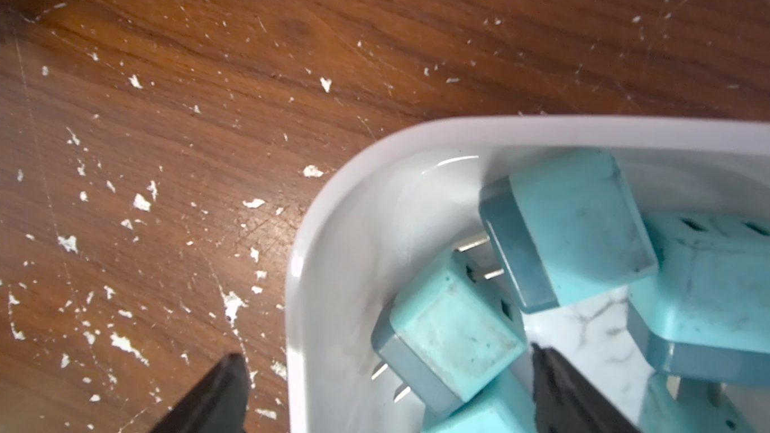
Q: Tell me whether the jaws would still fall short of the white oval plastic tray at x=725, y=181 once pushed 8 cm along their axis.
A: no
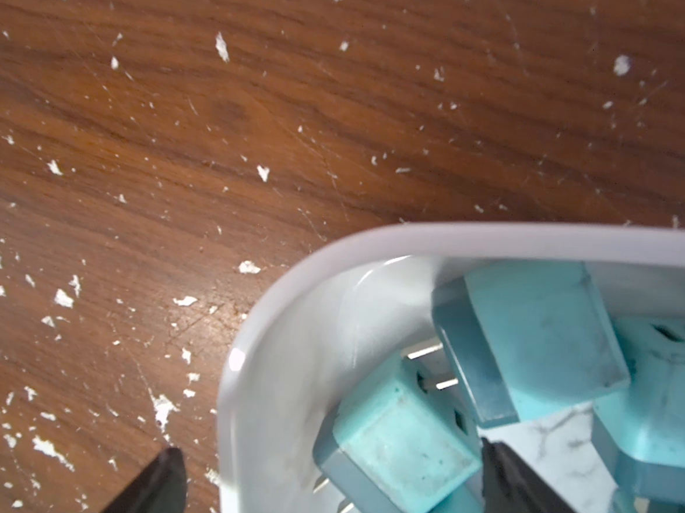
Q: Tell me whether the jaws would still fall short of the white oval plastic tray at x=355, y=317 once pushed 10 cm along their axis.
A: no
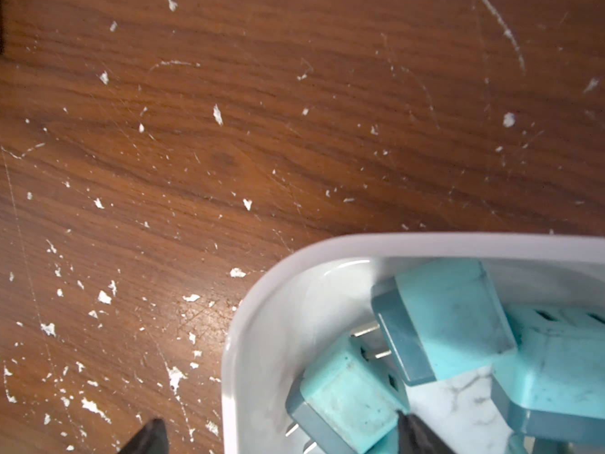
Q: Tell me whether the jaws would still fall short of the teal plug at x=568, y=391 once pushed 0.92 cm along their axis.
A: yes
